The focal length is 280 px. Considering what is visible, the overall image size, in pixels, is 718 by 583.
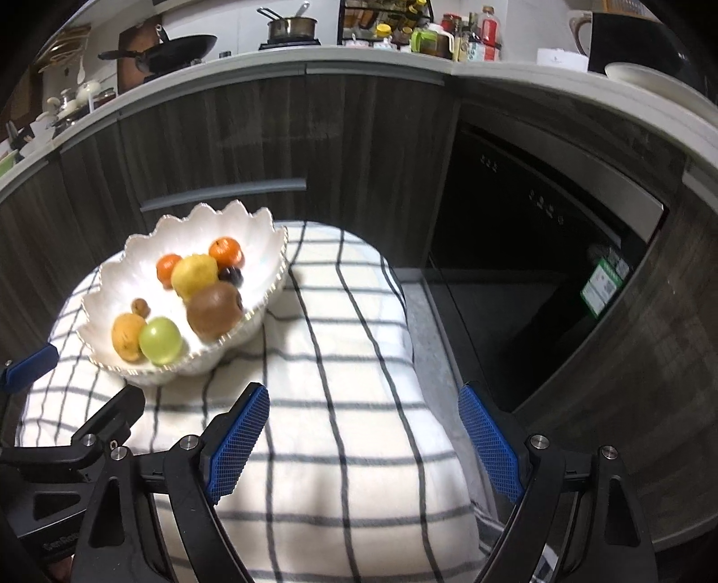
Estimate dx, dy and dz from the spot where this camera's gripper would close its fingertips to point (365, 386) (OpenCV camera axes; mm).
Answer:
(1, 36, 123)

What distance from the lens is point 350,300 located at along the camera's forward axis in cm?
32.9

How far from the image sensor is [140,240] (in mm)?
304

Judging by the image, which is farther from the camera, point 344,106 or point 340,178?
point 340,178

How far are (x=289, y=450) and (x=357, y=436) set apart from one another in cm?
5.9

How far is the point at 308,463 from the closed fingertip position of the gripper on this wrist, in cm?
12.2

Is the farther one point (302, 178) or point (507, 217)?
point (302, 178)

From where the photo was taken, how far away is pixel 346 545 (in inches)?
5.95

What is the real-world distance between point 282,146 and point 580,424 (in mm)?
883

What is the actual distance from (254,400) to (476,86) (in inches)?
28.54

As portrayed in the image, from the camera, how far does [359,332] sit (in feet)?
0.975

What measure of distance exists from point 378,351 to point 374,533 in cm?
17.6

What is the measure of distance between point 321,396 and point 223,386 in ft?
0.324

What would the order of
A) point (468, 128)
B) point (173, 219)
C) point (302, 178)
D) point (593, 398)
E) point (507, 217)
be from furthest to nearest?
point (302, 178) → point (468, 128) → point (507, 217) → point (173, 219) → point (593, 398)

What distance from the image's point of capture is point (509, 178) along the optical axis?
0.430 metres

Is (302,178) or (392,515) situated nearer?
(392,515)

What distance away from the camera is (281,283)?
0.264 metres

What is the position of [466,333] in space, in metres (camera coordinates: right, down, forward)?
(0.271, 0.065, 0.687)

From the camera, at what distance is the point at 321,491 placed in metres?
0.182

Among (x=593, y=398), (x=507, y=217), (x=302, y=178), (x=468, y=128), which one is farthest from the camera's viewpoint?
(x=302, y=178)

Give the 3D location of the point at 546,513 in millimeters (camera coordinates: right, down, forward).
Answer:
(43, 48, 40)

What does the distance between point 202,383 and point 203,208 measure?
263 millimetres

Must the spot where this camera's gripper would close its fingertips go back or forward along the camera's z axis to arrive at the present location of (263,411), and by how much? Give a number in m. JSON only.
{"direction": "back", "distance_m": 0.023}

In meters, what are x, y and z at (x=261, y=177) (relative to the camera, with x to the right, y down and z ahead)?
(-0.292, -0.378, 0.693)

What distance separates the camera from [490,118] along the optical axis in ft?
1.439

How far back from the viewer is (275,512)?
6.51 inches

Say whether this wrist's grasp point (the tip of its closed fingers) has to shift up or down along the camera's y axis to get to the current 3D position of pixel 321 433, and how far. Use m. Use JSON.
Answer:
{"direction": "down", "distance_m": 0.070}
